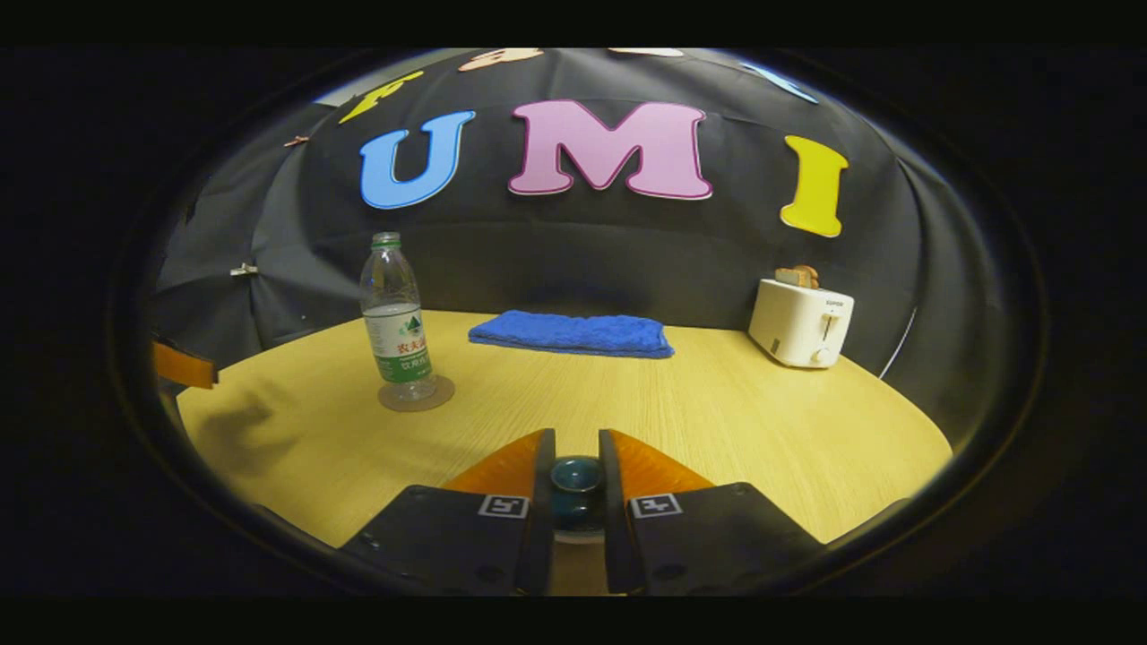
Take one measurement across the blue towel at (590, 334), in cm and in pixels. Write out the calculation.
Actual size: about 36.4 cm
Edge pixels: (472, 328), (665, 338)
Size in pixels = sqrt((665 - 472)^2 + (338 - 328)^2) = 193 px
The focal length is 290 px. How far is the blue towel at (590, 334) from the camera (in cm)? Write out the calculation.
Distance from the camera = focal length * actual size / size in pixels = 290 * 36.4 / 193 = 54.7 cm
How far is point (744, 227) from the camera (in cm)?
46.6
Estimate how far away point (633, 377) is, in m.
0.390
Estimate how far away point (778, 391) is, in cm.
32.2
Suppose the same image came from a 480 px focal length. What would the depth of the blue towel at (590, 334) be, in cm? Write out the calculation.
Distance from the camera = focal length * actual size / size in pixels = 480 * 36.4 / 193 = 90.5 cm
